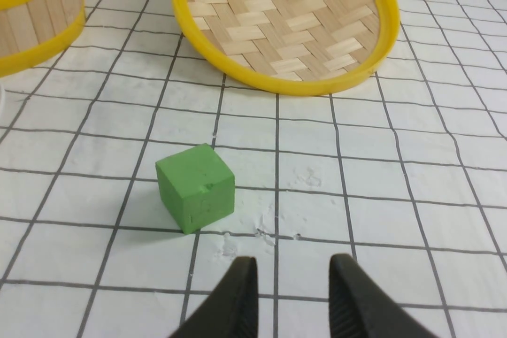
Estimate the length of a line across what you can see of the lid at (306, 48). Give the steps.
Real span ~ 18.4 cm
Edge pixels: (194, 48), (391, 48)
Apparent span = 391 - 194 = 197 px
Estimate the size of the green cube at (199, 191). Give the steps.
Real span ~ 4.7 cm
Edge pixels: (179, 152), (215, 221)
Apparent span = sqrt((215 - 179)**2 + (221 - 152)**2) = 78 px
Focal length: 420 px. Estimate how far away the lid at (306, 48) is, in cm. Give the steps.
Distance = focal length * real span / apparent span = 420 * 18.4 / 197 = 39.2 cm
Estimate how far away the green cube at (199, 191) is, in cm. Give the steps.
Distance = focal length * real span / apparent span = 420 * 4.7 / 78 = 25.3 cm
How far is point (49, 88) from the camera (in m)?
0.341
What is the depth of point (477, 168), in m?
0.326
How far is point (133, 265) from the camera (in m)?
0.237
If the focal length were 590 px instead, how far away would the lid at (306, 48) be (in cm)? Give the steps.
Distance = focal length * real span / apparent span = 590 * 18.4 / 197 = 55.1 cm
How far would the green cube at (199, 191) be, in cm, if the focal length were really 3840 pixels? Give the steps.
Distance = focal length * real span / apparent span = 3840 * 4.7 / 78 = 231.4 cm
